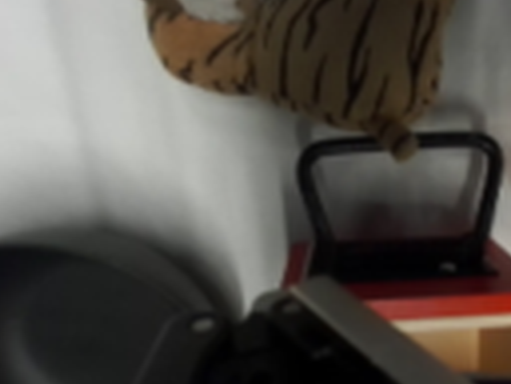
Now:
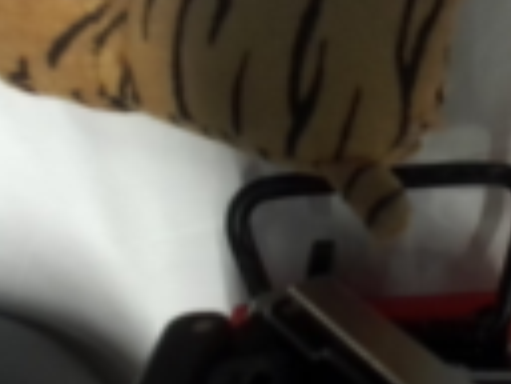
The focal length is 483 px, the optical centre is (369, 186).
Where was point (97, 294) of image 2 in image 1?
[197, 229]
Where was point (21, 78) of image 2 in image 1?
[187, 72]
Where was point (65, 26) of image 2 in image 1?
[219, 41]
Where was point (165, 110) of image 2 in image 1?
[271, 91]
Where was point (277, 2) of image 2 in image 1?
[342, 26]
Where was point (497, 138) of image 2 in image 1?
[477, 119]
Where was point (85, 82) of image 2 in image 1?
[225, 74]
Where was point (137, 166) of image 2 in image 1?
[231, 137]
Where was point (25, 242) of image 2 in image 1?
[152, 190]
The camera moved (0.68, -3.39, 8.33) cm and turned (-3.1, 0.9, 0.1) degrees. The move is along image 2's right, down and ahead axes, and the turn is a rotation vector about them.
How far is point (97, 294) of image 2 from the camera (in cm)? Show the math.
In image 1: (197, 229)
Lens distortion: small
Without the rotation = (197, 229) rotated by (3.1, -0.9, -0.1) degrees = (189, 203)
Parallax in x = 189 - 97 = 92 px
Pixels from centre = 189 - 369 = -180 px
Depth = (focal length * move right - pixels from centre * move ahead) / parallax = (483 * 0.68 - (-180) * 8.33) / 92 = (328.44 - (-1499.4)) / 92 = 1827.84 / 92 = 19.9 cm
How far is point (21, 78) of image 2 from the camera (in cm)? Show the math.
In image 1: (187, 72)
Lens distortion: small
Without the rotation = (187, 72) rotated by (3.1, -0.9, -0.1) degrees = (175, 44)
Parallax in x = 175 - 21 = 154 px
Pixels from centre = 175 - 369 = -194 px
Depth = (focal length * move right - pixels from centre * move ahead) / parallax = (483 * 0.68 - (-194) * 8.33) / 154 = (328.44 - (-1616.02)) / 154 = 1944.46 / 154 = 12.6 cm
